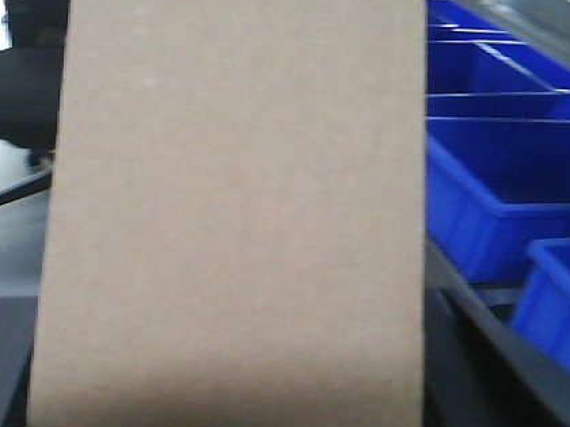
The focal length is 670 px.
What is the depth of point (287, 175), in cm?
8.1
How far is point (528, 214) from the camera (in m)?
1.082
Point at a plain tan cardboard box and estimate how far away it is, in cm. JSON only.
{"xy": [235, 122], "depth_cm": 8.2}
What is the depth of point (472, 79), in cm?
170.2
